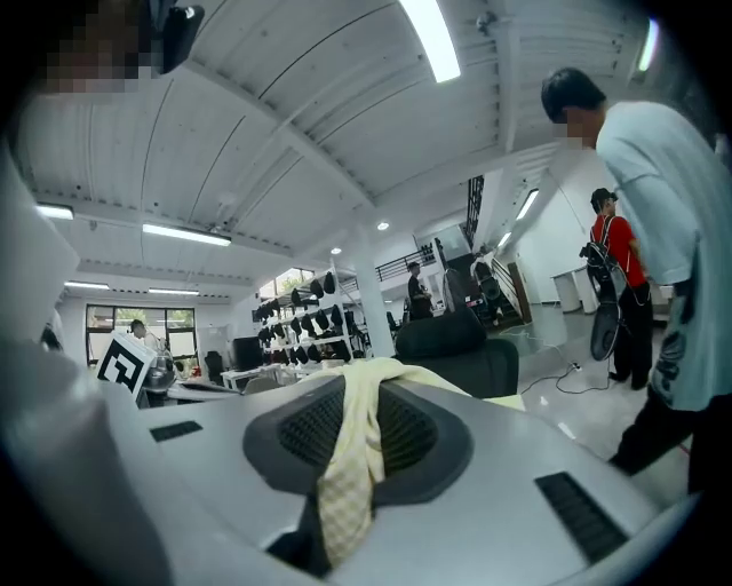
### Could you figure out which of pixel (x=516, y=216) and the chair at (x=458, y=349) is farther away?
Pixel (x=516, y=216)

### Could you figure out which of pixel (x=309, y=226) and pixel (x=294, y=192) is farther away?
Pixel (x=309, y=226)

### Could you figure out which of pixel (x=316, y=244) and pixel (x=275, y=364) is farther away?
Pixel (x=316, y=244)

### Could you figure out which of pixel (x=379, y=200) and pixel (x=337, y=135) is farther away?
Pixel (x=379, y=200)

